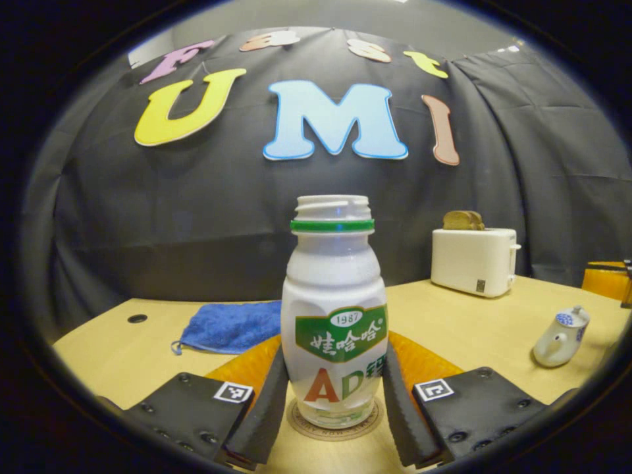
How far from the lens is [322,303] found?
85 millimetres

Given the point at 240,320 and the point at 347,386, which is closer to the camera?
the point at 347,386

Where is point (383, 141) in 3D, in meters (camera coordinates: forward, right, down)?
(0.492, 0.177, -0.296)

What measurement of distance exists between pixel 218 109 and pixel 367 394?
701 mm

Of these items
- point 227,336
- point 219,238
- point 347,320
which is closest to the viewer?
point 347,320

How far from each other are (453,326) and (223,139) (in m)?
0.687

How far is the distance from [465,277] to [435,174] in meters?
0.344

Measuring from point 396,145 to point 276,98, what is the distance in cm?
36.8

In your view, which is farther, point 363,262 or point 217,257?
point 217,257

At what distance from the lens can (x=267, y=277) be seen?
0.487m

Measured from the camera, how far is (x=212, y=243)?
1.535ft

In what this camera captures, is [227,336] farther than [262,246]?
No

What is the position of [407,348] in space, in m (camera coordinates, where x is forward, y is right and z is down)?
(0.101, 0.054, 0.076)

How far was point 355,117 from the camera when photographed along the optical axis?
481 mm

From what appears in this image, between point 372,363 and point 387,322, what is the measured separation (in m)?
0.028

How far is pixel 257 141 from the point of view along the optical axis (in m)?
0.461

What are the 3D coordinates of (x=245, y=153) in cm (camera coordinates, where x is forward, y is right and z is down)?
(46.1, -17.7, -23.5)

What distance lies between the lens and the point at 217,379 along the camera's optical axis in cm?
7.3

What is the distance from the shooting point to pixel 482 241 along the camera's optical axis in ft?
1.152

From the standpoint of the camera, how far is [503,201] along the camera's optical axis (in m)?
0.567

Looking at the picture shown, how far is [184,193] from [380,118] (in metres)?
0.575

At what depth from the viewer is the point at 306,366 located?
0.294 ft

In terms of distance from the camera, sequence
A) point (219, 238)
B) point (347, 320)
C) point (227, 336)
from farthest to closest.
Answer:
point (219, 238) > point (227, 336) > point (347, 320)
